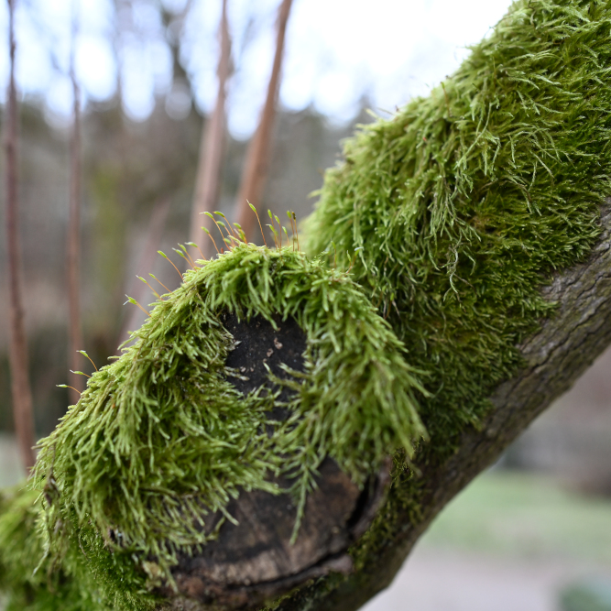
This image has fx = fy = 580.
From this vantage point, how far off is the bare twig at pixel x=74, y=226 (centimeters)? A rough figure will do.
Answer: approx. 27 centimeters
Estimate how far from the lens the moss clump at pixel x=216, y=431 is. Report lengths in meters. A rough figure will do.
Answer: approx. 0.15 meters
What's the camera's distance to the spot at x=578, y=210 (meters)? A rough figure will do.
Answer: approx. 0.17 meters
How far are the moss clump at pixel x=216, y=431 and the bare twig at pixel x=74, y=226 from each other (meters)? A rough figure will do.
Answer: approx. 0.16 meters
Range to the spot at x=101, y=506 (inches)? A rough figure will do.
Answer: approx. 6 inches
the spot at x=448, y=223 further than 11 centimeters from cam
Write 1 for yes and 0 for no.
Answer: 1
